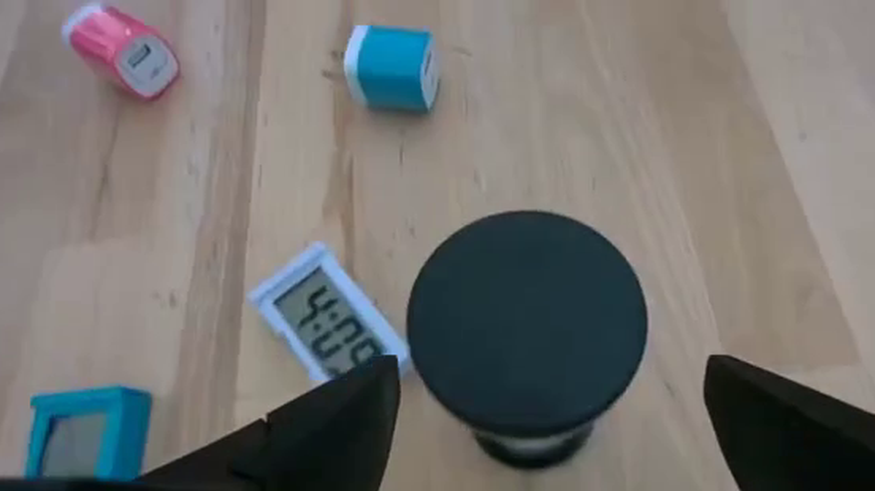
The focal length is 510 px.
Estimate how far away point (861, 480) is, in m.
0.06
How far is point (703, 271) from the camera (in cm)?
20.2
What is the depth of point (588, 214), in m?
0.21
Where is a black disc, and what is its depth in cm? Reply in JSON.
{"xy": [525, 306], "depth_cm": 11.0}
